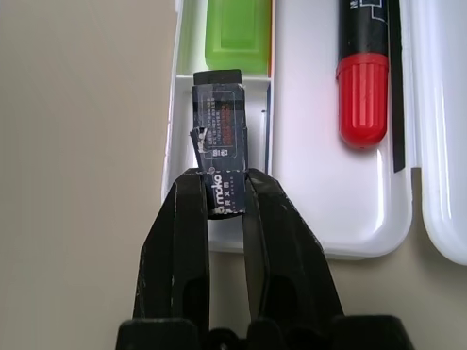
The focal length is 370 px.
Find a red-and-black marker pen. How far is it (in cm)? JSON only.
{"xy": [363, 66], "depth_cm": 13.4}
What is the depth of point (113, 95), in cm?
15.6
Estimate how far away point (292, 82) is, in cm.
14.7
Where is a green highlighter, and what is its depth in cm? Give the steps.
Location: (238, 32)
Edge pixels: (208, 2), (270, 4)
Size in the image = sqrt((270 - 208)^2 + (4 - 2)^2) = 62 px
Physical size ≈ 2.4 cm
Depth = focal length * physical size / size in the image = 370 * 2.4 / 62 = 14.3 cm
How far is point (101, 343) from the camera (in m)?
0.14
